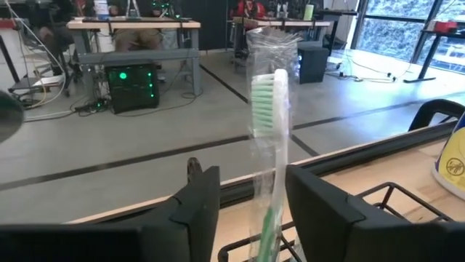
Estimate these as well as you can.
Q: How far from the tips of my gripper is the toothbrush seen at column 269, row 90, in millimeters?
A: 39mm
